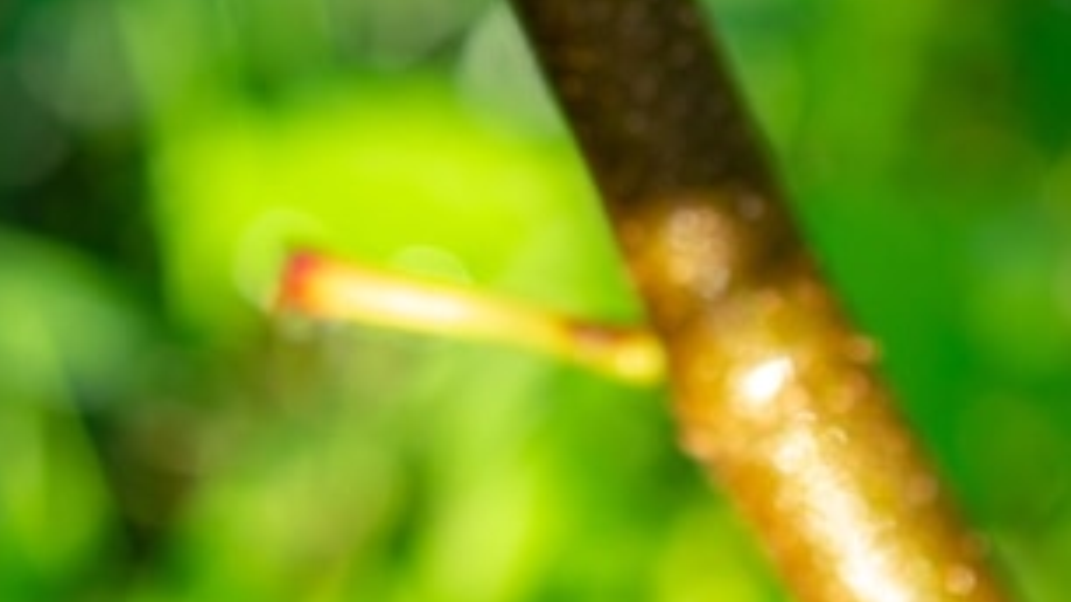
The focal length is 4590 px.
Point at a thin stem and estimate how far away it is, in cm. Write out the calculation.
Position in the image: (460, 316)
Endpoints: (281, 278), (663, 358)
Span in pixels = √((663 − 281)² + (358 − 278)²) = 390 px
True span ≈ 3.5 cm
Depth = focal length × true span / span in pixels = 4590 × 3.5 / 390 = 41.2 cm
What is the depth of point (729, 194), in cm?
40.5
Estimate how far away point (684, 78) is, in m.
0.403
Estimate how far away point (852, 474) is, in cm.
40.1
